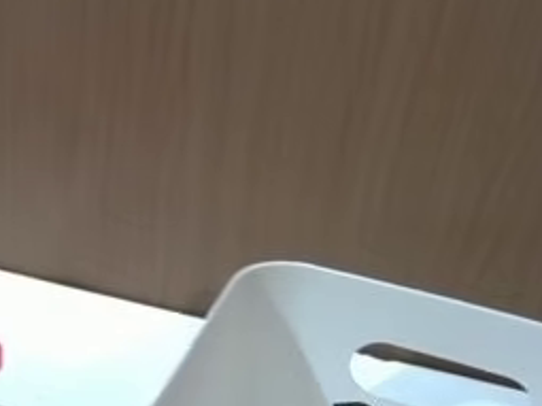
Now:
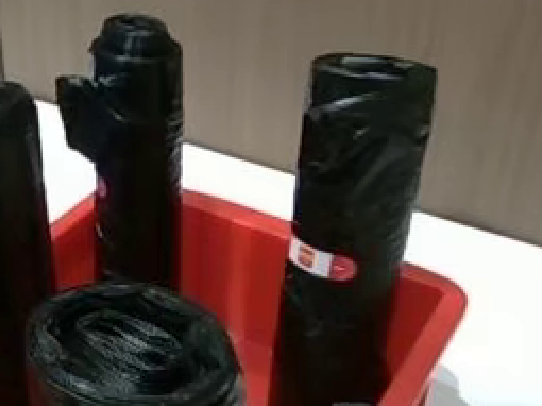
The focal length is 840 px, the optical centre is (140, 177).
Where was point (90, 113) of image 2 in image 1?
out of view
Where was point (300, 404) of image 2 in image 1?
out of view
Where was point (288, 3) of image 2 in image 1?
out of view
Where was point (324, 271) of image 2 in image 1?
out of view
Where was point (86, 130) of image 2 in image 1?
out of view
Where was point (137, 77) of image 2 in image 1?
out of view
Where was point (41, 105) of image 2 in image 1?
out of view
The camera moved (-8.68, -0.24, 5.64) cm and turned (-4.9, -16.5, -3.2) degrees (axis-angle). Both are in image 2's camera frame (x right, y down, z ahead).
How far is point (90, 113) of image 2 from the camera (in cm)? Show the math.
In image 1: out of view, so can't triangulate
Depth ≈ 35.2 cm
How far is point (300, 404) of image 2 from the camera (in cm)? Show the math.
In image 1: out of view, so can't triangulate
Depth ≈ 34.4 cm
